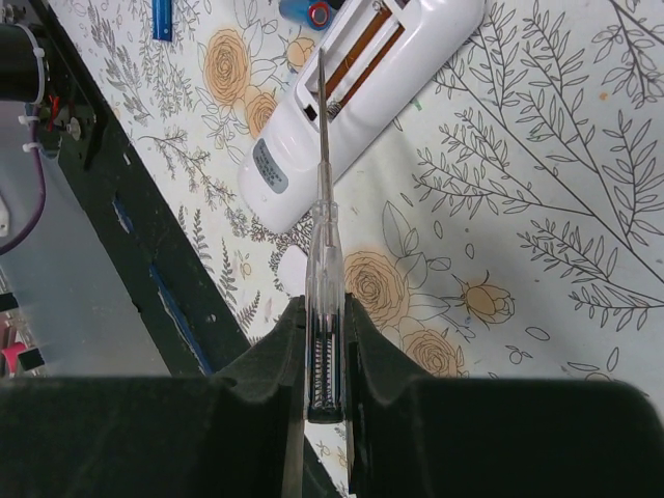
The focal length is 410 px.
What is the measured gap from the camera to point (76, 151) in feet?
1.20

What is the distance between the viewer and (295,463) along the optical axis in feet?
0.27

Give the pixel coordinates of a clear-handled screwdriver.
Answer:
(324,229)

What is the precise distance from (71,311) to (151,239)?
0.833ft

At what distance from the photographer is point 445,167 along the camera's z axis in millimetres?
161

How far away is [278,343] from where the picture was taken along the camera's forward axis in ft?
0.32

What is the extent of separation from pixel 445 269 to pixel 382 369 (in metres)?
0.10

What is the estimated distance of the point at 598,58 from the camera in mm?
123

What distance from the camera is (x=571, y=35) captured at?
12.6 cm

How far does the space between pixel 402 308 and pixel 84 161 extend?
0.32 metres

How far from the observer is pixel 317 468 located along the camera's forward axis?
0.25 meters

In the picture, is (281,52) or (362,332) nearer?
(362,332)

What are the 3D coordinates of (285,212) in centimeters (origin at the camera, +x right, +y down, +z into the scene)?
(-2.3, -2.0, 20.0)

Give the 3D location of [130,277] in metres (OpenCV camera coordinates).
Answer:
(-0.180, 0.021, 0.362)

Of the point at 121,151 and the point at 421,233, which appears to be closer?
the point at 421,233

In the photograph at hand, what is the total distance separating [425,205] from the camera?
0.557 feet

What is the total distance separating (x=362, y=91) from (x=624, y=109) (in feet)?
0.28
